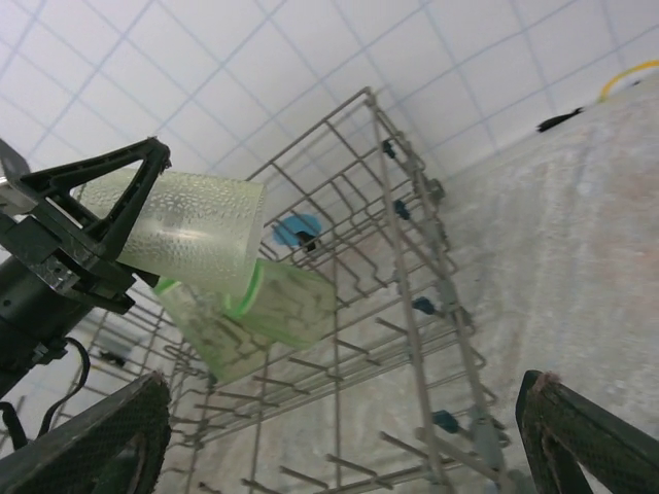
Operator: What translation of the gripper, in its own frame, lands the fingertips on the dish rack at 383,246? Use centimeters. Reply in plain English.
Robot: The hand-frame displacement from the fingertips to the dish rack at 383,246 is 5.7 centimeters right, 15.3 centimeters down and 39.7 centimeters forward.
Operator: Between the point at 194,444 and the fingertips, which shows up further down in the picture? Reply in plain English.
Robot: In the picture, the point at 194,444 appears further down.
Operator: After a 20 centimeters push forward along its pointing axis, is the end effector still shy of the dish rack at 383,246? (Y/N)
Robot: Y
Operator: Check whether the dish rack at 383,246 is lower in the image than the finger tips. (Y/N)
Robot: N.
